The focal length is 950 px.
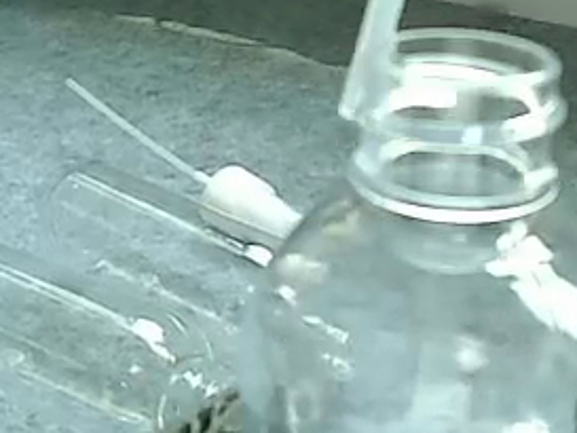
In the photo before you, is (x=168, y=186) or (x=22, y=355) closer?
(x=22, y=355)

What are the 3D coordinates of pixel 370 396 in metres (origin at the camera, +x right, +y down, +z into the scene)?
(0.010, 0.021, 0.113)

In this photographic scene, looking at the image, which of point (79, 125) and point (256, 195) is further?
point (79, 125)

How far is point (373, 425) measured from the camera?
0.372 feet

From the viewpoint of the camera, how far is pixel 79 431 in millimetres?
286

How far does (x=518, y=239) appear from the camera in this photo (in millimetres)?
107

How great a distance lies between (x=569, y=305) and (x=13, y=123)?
374 millimetres

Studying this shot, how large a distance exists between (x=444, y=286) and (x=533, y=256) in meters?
0.01

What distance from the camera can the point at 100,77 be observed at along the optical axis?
1.562 feet

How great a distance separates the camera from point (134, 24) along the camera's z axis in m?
0.52

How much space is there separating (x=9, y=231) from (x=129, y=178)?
0.165 ft

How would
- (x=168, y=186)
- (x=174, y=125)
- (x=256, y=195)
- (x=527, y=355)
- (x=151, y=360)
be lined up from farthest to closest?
(x=174, y=125)
(x=168, y=186)
(x=256, y=195)
(x=151, y=360)
(x=527, y=355)

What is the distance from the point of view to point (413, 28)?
19.18 inches

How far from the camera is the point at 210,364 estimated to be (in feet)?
0.99

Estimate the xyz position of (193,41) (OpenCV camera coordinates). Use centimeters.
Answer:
(-4.8, -9.0, 50.0)

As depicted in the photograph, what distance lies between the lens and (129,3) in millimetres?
550

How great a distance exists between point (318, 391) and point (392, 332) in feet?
0.04

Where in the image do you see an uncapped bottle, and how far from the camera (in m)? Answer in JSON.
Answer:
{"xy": [440, 315], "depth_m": 0.110}
